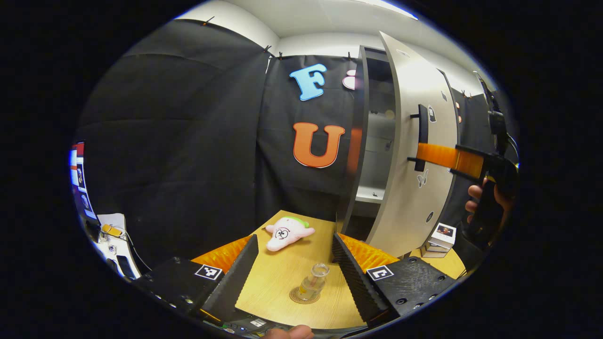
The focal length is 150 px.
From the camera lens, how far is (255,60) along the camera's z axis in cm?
68.2

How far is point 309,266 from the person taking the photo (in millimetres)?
468

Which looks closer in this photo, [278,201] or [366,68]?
[366,68]

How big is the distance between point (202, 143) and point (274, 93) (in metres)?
0.572

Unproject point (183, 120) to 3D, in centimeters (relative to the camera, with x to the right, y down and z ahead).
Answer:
(-55.2, -26.9, 51.5)

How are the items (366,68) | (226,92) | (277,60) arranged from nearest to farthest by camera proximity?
(366,68)
(226,92)
(277,60)

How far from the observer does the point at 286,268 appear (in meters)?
0.444

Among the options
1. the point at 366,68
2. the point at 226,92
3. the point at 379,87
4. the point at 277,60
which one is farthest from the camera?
the point at 277,60

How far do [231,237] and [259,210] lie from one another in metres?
0.304

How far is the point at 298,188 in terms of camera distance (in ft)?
2.934

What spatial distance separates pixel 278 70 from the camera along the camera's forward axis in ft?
2.742

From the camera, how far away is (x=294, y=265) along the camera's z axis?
0.465 m

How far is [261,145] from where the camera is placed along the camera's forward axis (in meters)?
0.901

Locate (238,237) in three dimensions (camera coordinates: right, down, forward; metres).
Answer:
(-0.444, 0.538, 0.906)

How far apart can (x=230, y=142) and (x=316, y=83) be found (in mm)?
672

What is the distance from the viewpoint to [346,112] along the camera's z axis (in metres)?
0.796

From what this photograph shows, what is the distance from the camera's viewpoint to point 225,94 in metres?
0.636

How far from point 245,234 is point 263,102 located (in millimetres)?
1046

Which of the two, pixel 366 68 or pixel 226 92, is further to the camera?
pixel 226 92

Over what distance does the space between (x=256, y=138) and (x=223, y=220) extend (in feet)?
2.018

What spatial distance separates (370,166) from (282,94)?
729mm

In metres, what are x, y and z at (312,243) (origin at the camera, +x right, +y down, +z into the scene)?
(0.053, 0.384, 0.628)
